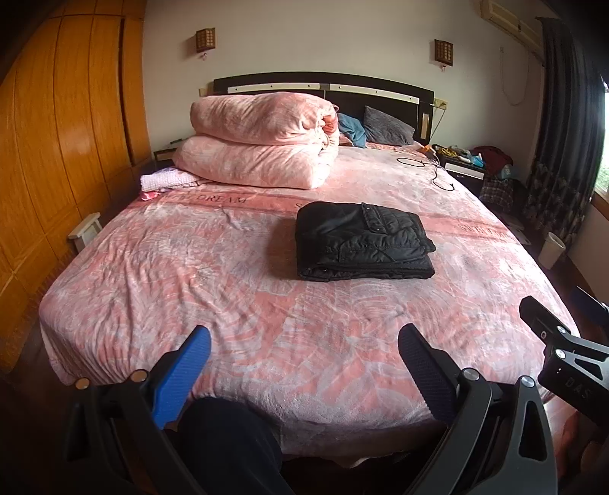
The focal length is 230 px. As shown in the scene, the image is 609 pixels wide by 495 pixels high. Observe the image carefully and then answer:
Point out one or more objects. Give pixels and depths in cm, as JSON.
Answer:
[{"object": "pink bedspread", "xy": [190, 274], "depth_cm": 50.1}, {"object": "dark knee", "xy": [228, 438], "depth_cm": 24.2}, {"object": "folded pink duvet", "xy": [263, 139], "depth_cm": 80.3}, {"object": "black pants", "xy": [361, 241], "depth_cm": 48.2}]

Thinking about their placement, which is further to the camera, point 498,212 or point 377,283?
point 498,212

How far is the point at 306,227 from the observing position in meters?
0.54

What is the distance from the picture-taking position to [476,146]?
1.75 meters

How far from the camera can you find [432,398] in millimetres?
72

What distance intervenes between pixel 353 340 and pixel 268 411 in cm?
18.9

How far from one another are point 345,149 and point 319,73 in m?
0.87

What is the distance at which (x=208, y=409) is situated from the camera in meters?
0.27

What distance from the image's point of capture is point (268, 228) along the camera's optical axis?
25.77 inches

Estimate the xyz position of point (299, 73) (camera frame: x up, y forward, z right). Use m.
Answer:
(1.573, 1.527, -0.038)

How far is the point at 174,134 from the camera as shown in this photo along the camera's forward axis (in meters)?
1.91

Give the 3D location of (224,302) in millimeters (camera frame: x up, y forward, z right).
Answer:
(-89, 447, -160)

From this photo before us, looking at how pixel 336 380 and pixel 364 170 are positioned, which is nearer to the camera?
pixel 336 380

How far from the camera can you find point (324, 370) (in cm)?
33.9

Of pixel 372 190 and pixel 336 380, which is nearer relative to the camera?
pixel 336 380

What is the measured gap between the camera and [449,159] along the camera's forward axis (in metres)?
1.60

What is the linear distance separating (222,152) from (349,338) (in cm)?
83.5

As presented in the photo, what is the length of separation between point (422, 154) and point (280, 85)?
51.41 inches
